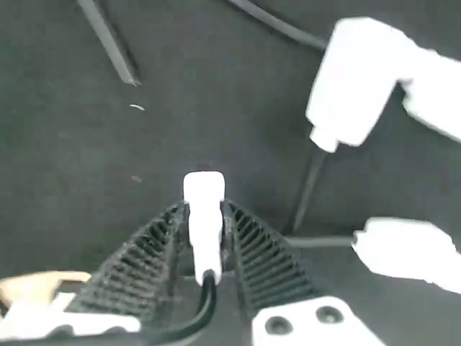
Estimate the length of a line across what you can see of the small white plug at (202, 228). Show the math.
True size ≈ 1.2 cm
Endpoints: (189, 228), (222, 228)
Apparent size = 222 − 189 = 33 px
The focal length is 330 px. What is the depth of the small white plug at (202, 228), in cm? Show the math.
Depth = focal length × true size ÷ apparent size = 330 × 1.2 ÷ 33 = 12.0 cm
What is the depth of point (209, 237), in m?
0.121
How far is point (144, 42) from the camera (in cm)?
15.0
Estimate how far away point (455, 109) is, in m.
0.161
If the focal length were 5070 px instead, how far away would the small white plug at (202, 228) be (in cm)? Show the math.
Depth = focal length × true size ÷ apparent size = 5070 × 1.2 ÷ 33 = 184.4 cm
